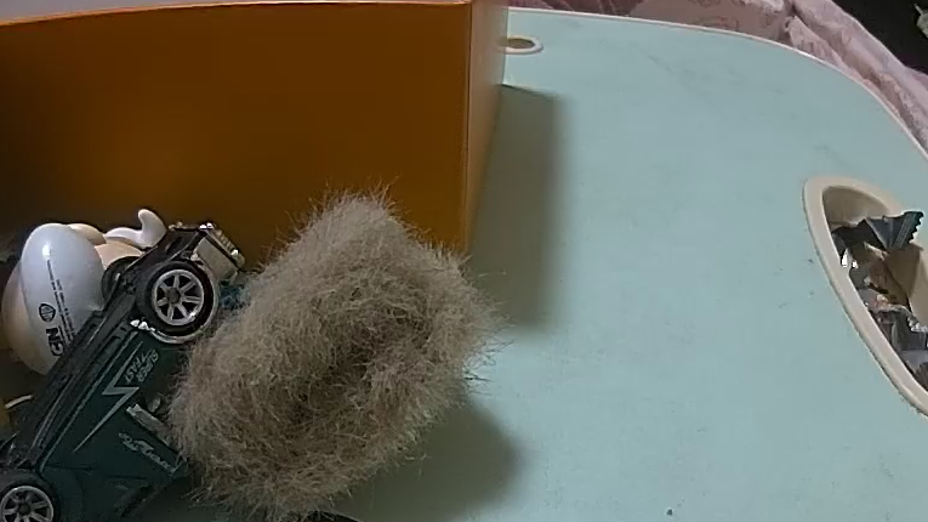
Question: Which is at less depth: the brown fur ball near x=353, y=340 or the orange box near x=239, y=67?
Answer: The brown fur ball, I think.

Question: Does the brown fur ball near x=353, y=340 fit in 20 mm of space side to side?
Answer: nope

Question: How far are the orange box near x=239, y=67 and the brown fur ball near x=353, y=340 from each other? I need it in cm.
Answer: Around 6.8 cm.

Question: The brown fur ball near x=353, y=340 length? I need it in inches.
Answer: 2.2 in, roughly.

